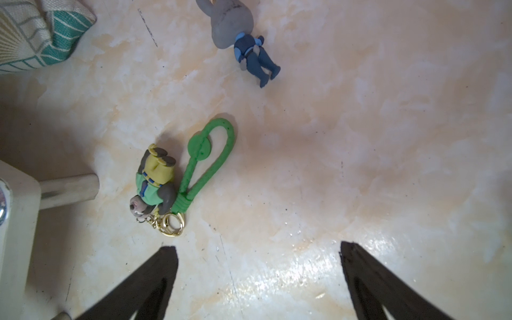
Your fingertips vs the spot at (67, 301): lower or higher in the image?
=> higher
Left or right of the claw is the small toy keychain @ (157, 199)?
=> left
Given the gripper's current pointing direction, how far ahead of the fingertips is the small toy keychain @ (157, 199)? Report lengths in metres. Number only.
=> 0.062
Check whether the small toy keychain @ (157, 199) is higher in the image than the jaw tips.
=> yes
